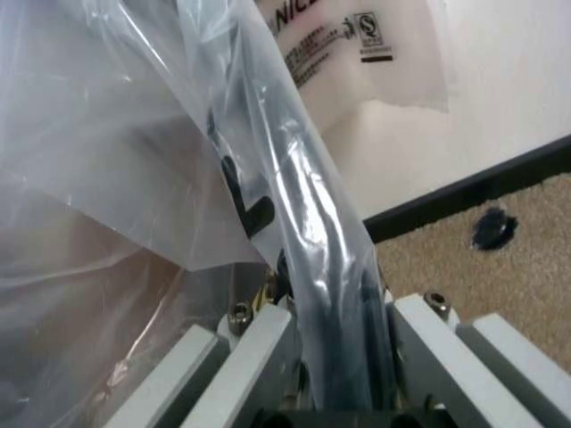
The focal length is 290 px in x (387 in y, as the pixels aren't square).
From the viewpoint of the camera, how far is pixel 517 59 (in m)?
0.317

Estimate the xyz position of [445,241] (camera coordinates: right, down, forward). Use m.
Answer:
(0.246, 0.030, 0.436)

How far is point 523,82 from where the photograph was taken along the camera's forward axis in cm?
33.1

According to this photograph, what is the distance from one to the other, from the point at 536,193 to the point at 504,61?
165 mm

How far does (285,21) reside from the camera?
302mm

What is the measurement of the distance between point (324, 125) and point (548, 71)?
0.252 meters

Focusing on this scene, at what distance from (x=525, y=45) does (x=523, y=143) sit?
0.109 meters

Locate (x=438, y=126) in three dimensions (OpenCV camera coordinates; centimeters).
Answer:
(20.1, -8.6, 37.3)

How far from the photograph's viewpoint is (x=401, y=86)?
288 mm

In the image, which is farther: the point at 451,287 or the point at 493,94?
the point at 451,287

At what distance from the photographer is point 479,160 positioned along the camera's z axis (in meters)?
0.397

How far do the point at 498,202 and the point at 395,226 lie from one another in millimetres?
142

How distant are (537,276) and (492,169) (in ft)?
0.382

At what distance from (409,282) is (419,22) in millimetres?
295

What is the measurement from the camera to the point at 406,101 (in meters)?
0.296

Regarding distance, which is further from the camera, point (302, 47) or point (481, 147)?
point (481, 147)

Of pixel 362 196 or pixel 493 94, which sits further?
pixel 362 196

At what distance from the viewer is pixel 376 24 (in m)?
0.265

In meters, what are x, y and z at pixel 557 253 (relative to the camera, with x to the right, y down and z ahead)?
(0.341, 0.036, 0.356)

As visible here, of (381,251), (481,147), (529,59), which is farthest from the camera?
(381,251)

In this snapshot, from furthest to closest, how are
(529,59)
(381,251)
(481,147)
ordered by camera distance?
(381,251)
(481,147)
(529,59)

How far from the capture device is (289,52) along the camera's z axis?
317mm

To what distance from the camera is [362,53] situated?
0.978ft
